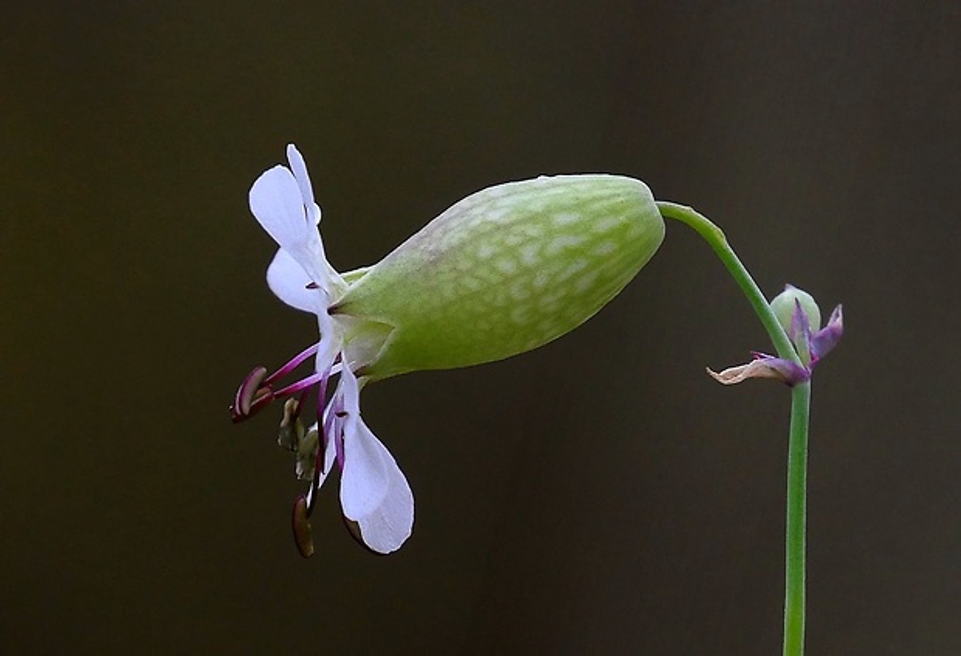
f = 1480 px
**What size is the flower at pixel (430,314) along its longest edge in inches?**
0.8 in

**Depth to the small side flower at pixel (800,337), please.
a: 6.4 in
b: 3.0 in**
b

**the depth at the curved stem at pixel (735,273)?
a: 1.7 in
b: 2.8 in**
b

